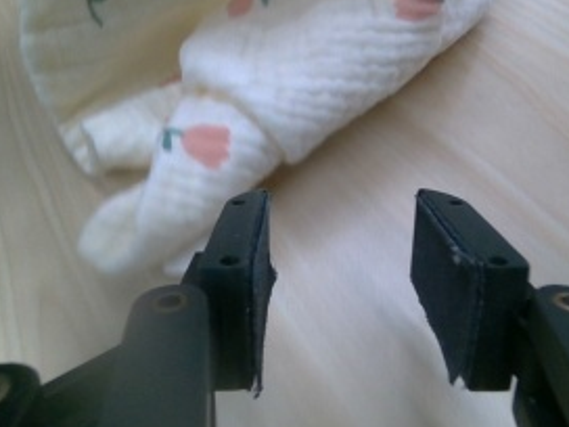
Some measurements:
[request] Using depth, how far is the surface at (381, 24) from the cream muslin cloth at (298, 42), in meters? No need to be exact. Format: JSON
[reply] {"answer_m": 0.03}
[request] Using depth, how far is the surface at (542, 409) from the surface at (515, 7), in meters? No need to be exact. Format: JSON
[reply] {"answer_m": 0.19}
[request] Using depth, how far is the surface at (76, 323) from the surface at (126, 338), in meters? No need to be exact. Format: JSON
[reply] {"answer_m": 0.11}
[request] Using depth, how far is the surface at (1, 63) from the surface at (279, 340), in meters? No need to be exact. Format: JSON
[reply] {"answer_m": 0.24}
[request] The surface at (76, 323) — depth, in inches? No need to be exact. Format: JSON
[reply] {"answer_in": 6}
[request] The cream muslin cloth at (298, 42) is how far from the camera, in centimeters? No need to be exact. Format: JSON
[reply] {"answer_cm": 16}
